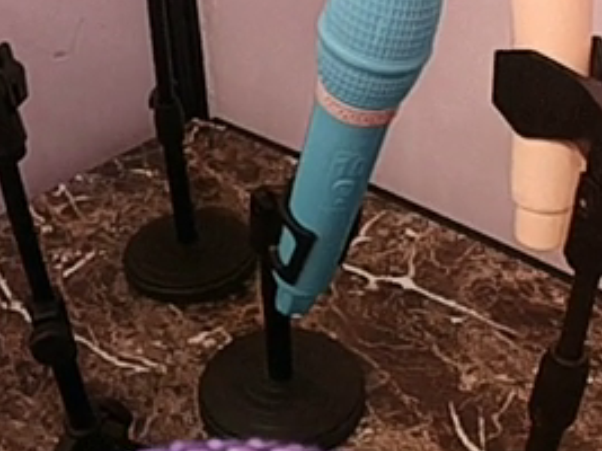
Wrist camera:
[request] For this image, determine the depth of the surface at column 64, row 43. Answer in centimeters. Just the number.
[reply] 76.2
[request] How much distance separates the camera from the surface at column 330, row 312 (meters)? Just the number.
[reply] 0.585
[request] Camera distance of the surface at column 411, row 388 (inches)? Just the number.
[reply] 20.4
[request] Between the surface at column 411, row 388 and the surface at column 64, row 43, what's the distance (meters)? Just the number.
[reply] 0.503
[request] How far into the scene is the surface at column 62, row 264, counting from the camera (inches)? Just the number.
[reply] 25.5
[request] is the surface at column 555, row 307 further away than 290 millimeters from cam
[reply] yes
